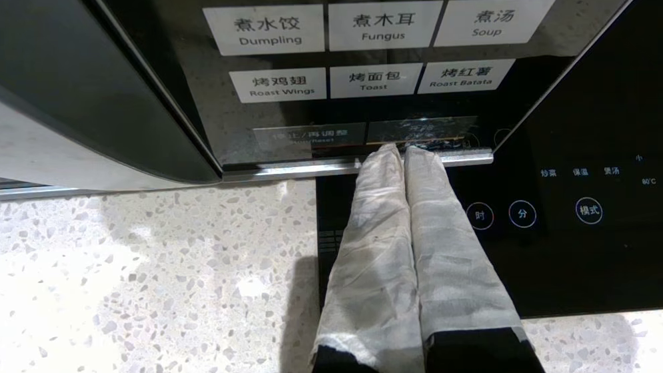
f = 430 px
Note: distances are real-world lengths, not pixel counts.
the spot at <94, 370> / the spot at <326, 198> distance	10.9 centimetres.
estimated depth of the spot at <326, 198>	18.6 centimetres.
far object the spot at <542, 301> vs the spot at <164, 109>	The spot at <542, 301>.
